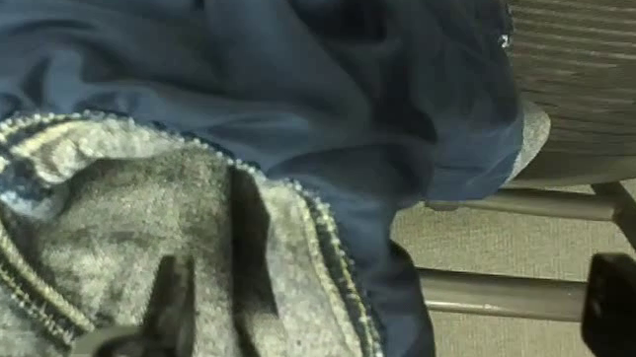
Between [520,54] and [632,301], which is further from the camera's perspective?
[520,54]

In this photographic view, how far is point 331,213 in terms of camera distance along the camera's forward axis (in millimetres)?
170

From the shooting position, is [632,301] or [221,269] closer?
[632,301]

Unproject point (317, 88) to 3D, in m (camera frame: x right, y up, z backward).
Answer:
(0.000, 0.021, -0.173)

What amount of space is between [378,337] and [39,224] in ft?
0.35

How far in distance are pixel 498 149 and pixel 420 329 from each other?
0.23 meters

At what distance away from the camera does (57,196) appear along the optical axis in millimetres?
199

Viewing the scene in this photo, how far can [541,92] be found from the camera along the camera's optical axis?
0.70 meters

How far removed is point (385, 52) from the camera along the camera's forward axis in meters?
0.21

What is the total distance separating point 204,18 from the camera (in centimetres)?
18.1

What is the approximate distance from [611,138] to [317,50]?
0.60m

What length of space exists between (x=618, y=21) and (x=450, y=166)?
15.53 inches

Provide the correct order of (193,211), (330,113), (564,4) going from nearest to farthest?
(330,113) < (193,211) < (564,4)

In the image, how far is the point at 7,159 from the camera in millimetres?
166

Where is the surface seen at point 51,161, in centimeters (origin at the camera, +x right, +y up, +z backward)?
(-6.5, 0.4, -17.2)

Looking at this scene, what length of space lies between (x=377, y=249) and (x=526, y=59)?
22.12 inches

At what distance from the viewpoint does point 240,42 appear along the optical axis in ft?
0.59

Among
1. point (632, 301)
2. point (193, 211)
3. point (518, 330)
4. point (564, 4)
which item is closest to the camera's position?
point (632, 301)

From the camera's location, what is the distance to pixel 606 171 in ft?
2.34

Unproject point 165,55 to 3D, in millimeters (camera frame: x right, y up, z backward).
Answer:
(-35, 28, -165)

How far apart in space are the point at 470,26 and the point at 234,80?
244mm

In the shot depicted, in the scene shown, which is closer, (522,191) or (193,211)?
(193,211)

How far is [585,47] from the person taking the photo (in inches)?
27.72
